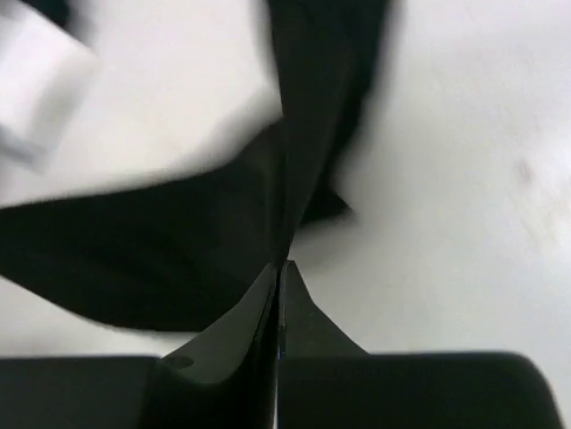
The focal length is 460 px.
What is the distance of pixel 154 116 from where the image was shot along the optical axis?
0.481m

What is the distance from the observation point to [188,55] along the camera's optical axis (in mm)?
465

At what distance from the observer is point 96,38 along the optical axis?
563mm

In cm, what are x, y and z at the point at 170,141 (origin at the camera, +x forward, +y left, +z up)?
(46.1, 11.4, 7.2)

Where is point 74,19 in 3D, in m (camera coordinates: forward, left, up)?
(0.600, 0.273, 0.253)

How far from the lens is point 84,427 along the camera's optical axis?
0.102 ft

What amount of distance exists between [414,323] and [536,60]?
186 mm

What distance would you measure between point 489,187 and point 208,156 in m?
0.247

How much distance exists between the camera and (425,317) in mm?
302

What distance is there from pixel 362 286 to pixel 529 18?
209 mm

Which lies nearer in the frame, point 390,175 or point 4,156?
point 390,175

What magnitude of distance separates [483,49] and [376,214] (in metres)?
0.132

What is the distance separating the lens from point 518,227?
278 mm

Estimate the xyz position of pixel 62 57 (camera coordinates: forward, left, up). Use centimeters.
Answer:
(60.3, 28.9, 20.5)

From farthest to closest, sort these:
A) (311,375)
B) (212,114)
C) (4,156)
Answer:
1. (4,156)
2. (212,114)
3. (311,375)

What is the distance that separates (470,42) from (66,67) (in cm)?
50.0

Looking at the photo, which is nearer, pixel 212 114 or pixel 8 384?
pixel 8 384

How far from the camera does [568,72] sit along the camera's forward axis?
275 millimetres

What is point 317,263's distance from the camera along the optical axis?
0.351m

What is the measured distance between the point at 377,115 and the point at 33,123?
49.2 cm

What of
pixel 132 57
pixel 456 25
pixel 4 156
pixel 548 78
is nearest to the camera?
pixel 548 78

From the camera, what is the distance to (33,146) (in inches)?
23.95
